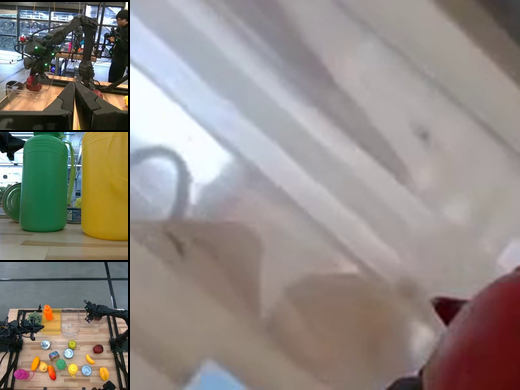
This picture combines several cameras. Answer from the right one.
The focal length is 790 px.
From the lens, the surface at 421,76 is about 0.196 meters away.
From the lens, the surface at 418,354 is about 0.188 meters away.
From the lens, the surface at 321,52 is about 0.192 meters away.
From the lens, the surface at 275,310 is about 0.185 meters away.
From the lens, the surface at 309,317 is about 0.186 meters away.
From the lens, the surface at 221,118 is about 0.187 meters away.
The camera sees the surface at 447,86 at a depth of 0.196 meters.
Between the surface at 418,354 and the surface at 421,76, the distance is 0.067 meters.
